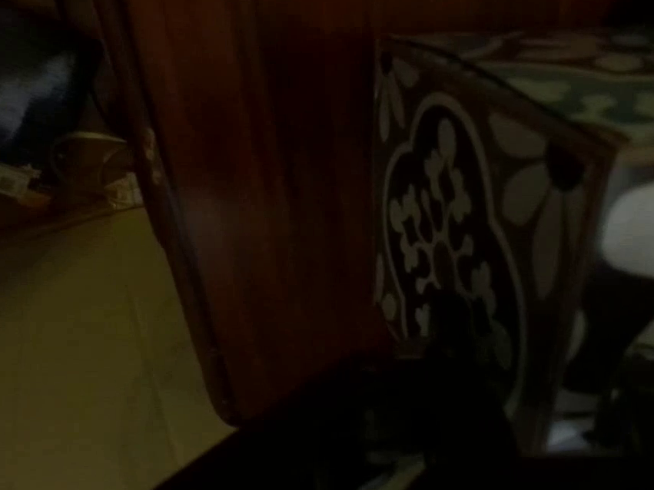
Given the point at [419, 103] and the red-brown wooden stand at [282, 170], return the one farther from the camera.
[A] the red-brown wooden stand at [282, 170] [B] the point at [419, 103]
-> A
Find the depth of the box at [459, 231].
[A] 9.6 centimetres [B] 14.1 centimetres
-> B
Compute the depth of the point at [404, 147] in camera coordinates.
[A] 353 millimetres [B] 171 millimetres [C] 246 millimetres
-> B
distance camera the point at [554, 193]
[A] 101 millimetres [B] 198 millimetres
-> A
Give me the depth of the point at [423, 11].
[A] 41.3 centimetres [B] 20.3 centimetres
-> B
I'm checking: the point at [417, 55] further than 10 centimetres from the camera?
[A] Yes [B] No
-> A
